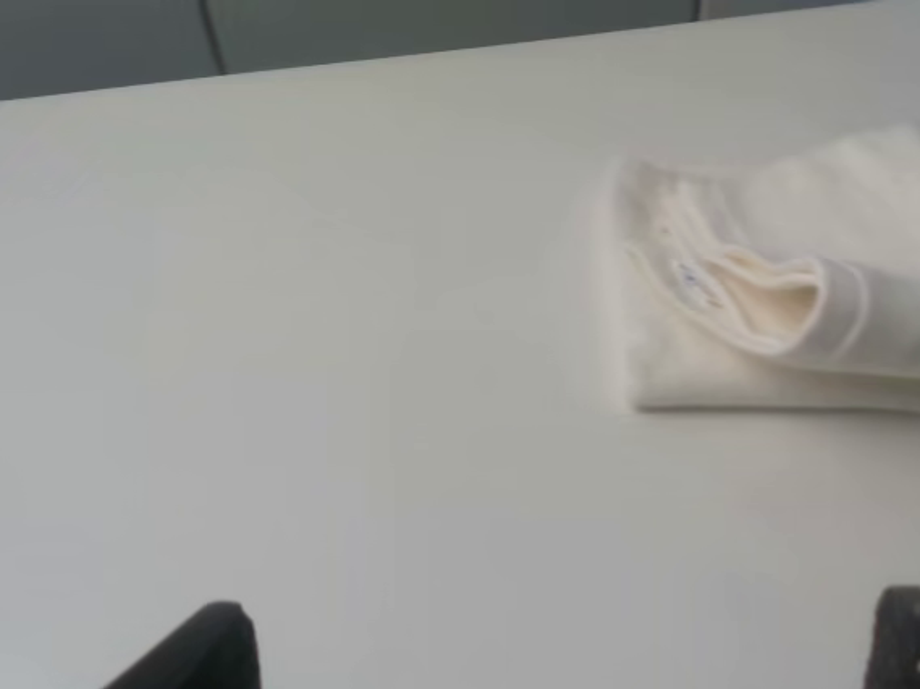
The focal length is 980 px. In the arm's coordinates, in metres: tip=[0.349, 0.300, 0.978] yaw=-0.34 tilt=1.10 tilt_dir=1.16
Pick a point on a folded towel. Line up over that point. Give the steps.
Folded towel: at (825, 267)
Going straight down, the gripper lands: below the image
Error right in the image ≈ 0.144 m
Error up in the image ≈ 0.245 m
Image right, in the arm's axes = (cos(yaw), sin(yaw)) = (cos(-0.34), sin(-0.34)) = (0.943, -0.333)
Image up, in the arm's axes = (-sin(yaw), cos(yaw)) = (0.333, 0.943)
Move = error right × image right + error up × image up = 0.144 × (0.943, -0.333) + 0.245 × (0.333, 0.943) = (0.217, 0.183) m
Target = tip + move = (0.349, 0.300) + (0.217, 0.183) = (0.566, 0.483) m
Distance to move = √(0.217² + 0.183²) = 0.284 m
Already lined up (within 0.02 m)? 0.284 ≥ 0.02, so no
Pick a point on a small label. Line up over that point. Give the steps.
Small label: at (692, 282)
Going straight down, the gripper lands: below the image
Error right in the image ≈ 0.111 m
Error up in the image ≈ 0.299 m
Image right, in the arm's axes = (cos(yaw), sin(yaw)) = (cos(-0.34), sin(-0.34)) = (0.943, -0.333)
Image up, in the arm's axes = (-sin(yaw), cos(yaw)) = (0.333, 0.943)
Move = error right × image right + error up × image up = 0.111 × (0.943, -0.333) + 0.299 × (0.333, 0.943) = (0.204, 0.245) m
Target = tip + move = (0.349, 0.300) + (0.204, 0.245) = (0.553, 0.545) m
Distance to move = √(0.204² + 0.245²) = 0.319 m
Already lined up (within 0.02 m)? 0.319 ≥ 0.02, so no
